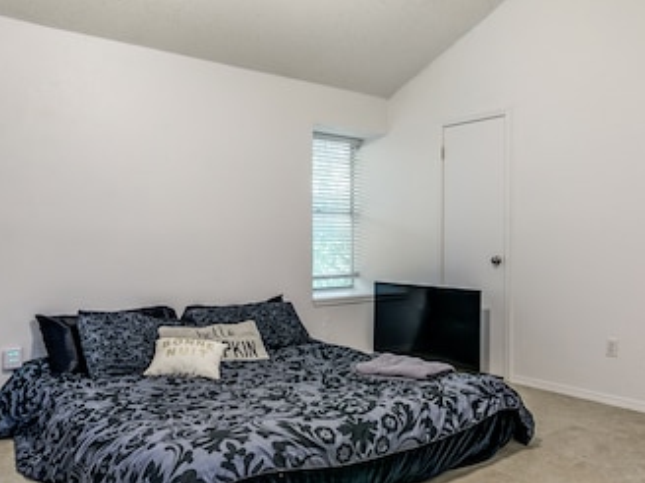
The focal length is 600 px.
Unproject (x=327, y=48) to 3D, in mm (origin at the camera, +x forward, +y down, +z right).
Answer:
(4516, -1477, 42)

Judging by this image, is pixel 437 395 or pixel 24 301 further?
pixel 24 301

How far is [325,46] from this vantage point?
14.7ft

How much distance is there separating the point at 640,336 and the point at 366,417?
2.20 metres

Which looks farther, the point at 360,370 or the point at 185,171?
the point at 185,171

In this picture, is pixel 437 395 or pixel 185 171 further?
pixel 185 171

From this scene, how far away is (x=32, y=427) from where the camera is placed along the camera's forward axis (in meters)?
3.24

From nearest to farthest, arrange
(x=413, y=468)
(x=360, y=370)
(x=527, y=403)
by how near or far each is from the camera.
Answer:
(x=413, y=468)
(x=360, y=370)
(x=527, y=403)

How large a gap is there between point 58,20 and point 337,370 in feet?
8.78

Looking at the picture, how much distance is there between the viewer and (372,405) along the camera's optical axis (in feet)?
8.84

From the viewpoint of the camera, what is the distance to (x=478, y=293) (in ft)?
14.0

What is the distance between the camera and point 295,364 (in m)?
3.63

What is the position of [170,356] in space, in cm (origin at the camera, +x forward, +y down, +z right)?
(340, 63, -84)

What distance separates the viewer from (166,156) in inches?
165

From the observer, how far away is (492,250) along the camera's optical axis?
4638 mm

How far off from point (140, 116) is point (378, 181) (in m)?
2.31

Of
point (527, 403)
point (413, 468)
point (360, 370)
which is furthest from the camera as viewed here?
point (527, 403)

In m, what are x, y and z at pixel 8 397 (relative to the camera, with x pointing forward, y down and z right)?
(3.37, 0.84, -1.70)

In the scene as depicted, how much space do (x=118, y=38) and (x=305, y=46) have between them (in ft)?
4.33

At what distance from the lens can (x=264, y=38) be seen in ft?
13.9

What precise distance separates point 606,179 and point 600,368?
4.12 ft

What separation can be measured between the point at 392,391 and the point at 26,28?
2984 mm

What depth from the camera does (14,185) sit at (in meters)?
3.59
